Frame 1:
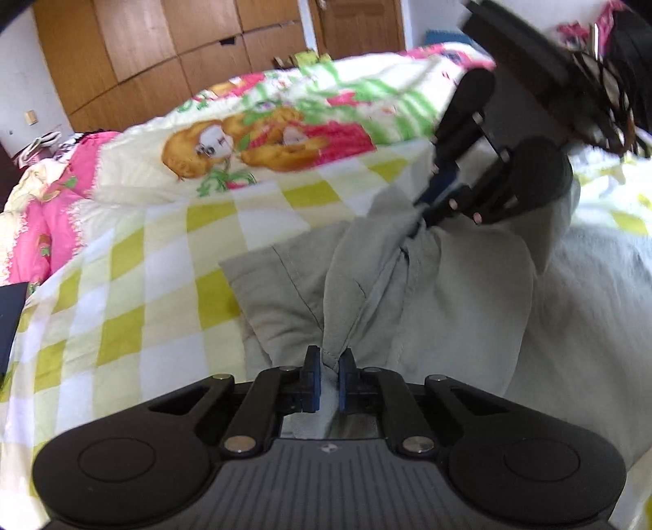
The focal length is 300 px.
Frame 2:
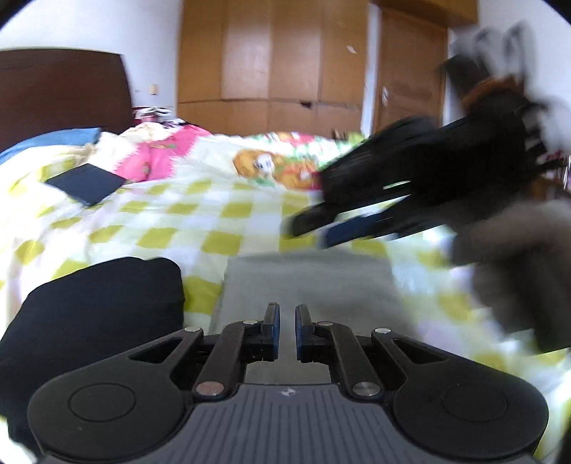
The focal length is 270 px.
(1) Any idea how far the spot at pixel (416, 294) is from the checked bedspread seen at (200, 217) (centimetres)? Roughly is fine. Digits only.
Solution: 35
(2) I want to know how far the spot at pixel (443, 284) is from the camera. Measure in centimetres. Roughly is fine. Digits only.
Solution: 32
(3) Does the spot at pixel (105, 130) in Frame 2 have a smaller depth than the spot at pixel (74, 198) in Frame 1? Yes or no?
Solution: No.
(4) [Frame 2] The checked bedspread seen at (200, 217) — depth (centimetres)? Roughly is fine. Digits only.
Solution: 44
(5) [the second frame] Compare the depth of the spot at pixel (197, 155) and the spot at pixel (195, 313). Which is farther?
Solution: spot at pixel (197, 155)
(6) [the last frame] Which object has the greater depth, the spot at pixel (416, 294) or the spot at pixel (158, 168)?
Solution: spot at pixel (158, 168)
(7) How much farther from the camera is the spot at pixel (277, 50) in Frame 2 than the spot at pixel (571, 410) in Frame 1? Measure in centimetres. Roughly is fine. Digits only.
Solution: 163
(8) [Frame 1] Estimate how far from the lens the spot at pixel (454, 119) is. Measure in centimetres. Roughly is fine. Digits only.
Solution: 20
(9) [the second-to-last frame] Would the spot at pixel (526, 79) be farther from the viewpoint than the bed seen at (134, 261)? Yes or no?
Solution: No.
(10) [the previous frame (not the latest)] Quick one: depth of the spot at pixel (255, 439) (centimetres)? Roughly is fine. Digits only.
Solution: 6
